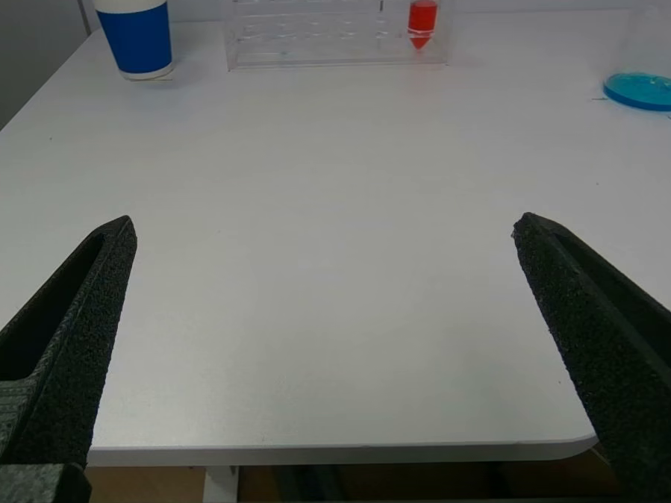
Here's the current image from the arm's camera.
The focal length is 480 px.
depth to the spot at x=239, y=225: 32.2 cm.
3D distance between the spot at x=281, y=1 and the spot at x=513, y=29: 29.4 cm.
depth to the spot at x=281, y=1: 61.6 cm.
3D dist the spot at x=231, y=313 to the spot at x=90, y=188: 17.3 cm.
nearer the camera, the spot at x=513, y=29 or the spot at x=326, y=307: The spot at x=326, y=307.
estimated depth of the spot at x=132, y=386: 23.2 cm.
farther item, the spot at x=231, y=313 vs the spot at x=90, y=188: The spot at x=90, y=188.
